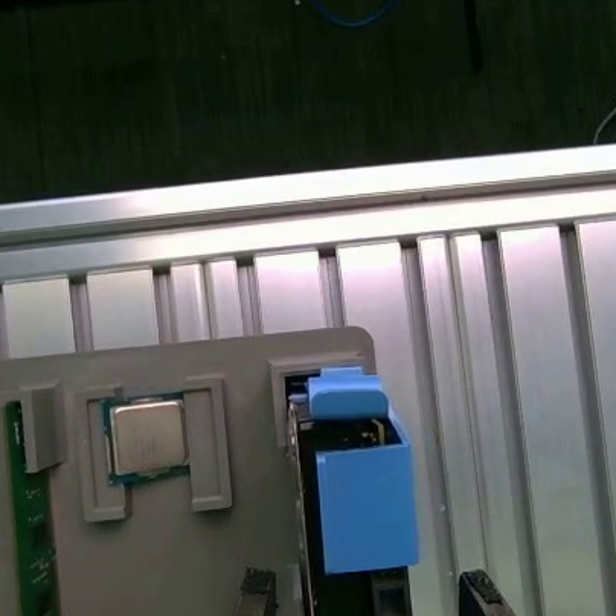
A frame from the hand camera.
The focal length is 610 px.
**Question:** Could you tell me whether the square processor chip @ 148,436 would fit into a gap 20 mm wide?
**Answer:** No

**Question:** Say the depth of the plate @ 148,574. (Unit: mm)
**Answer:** The plate @ 148,574 has a depth from the camera of 273 mm.

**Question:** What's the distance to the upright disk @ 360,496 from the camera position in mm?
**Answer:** The z-distance from the camera to the upright disk @ 360,496 is 128 mm.

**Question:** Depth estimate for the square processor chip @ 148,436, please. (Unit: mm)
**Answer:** The range from the camera to the square processor chip @ 148,436 is 266 mm.

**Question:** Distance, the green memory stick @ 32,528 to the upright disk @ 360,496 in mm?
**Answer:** The vector from the green memory stick @ 32,528 to the upright disk @ 360,496 has a length of 190 mm.

